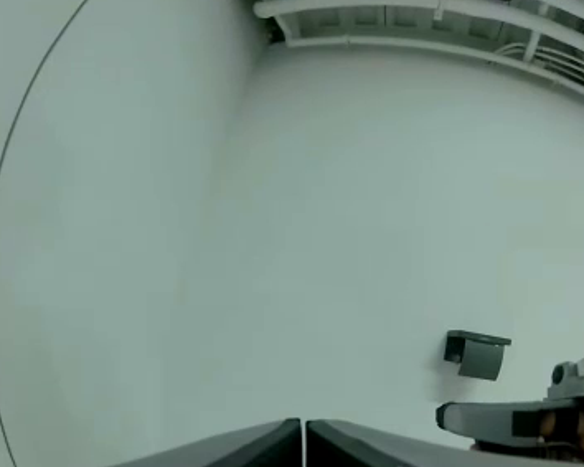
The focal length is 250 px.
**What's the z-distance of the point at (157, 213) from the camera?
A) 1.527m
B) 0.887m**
B

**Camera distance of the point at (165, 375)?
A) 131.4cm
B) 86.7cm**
B

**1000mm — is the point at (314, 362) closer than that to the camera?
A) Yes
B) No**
A

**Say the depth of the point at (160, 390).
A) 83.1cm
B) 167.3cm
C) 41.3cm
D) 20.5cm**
A

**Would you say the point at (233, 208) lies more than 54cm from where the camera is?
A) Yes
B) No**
A

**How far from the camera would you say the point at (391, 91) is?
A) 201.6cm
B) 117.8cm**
B

